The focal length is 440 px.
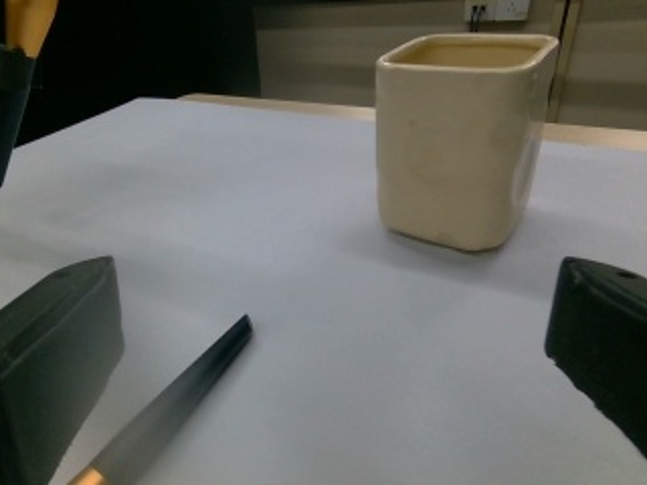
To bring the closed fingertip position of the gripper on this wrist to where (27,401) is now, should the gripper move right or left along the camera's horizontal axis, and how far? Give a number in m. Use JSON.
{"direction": "left", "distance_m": 0.042}

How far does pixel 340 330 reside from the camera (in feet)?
0.74

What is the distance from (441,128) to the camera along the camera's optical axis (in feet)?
0.76

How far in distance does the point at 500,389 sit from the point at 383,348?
5.3 cm

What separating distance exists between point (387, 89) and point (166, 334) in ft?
0.58

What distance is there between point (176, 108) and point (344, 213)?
37.8cm

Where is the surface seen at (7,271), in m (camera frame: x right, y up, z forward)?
(-0.224, -0.021, 0.295)

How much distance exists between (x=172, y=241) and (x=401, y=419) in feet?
0.67

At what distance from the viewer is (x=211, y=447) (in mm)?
177

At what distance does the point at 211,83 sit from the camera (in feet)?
4.17

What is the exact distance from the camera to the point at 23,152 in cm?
50.2

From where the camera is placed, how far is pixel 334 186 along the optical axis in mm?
357

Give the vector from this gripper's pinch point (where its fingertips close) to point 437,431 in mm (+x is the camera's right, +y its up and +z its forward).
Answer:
(44, -69, 65)

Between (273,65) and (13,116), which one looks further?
(273,65)

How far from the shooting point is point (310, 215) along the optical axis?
0.32 m

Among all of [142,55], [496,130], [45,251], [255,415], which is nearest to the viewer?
[255,415]

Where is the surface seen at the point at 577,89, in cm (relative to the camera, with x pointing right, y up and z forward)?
(73.3, 44.4, 132.1)

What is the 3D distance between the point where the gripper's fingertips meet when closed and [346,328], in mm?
121

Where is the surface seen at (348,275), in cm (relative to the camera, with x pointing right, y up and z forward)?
(1.4, -2.0, 26.2)

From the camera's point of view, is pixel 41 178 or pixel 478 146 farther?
pixel 41 178

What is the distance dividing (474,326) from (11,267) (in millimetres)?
307

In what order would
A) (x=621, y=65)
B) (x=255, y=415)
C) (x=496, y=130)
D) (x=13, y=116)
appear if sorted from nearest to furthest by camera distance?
(x=255, y=415) → (x=496, y=130) → (x=13, y=116) → (x=621, y=65)

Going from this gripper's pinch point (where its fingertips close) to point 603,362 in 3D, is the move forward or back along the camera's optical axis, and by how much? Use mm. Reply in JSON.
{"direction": "back", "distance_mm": 43}

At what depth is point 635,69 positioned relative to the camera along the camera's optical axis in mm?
1232

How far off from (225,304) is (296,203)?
0.12 meters

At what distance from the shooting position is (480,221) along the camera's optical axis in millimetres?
251
